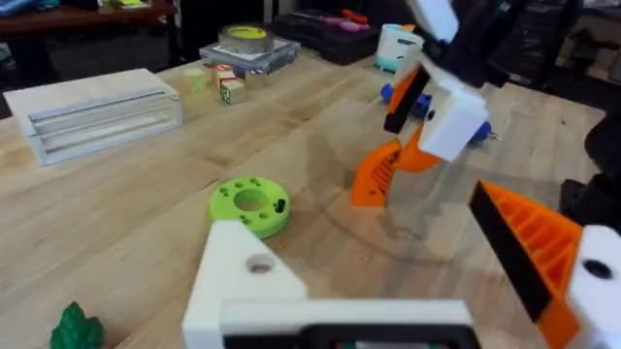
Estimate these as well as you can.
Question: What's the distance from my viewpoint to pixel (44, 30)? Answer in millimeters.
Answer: I'd say 1165 mm.

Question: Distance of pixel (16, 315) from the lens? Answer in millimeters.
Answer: Depth: 281 mm.

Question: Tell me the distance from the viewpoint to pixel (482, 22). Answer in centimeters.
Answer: Roughly 29.9 cm from the viewpoint.

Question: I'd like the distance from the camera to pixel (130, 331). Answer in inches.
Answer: 11.1 in.

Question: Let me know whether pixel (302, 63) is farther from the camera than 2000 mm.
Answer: no

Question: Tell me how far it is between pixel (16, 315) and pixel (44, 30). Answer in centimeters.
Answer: 124.3 cm

